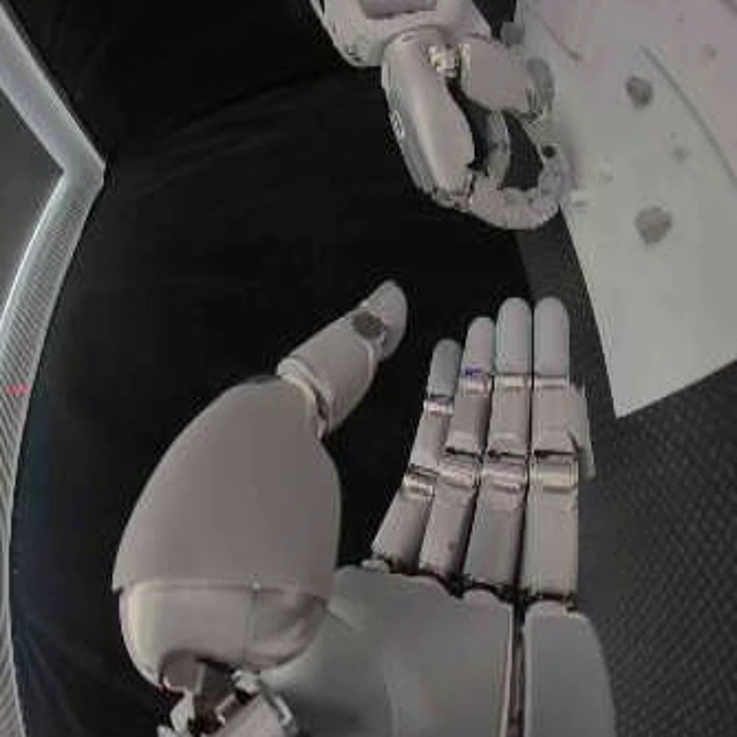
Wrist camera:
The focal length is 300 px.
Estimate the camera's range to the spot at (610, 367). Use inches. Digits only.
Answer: 7.7
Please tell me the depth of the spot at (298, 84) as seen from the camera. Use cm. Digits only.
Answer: 110.5
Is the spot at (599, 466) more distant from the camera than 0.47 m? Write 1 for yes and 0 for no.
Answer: 0
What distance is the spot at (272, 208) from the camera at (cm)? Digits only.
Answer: 83.1
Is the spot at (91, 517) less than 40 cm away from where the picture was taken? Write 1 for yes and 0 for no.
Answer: 0
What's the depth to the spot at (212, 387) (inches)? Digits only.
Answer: 25.1
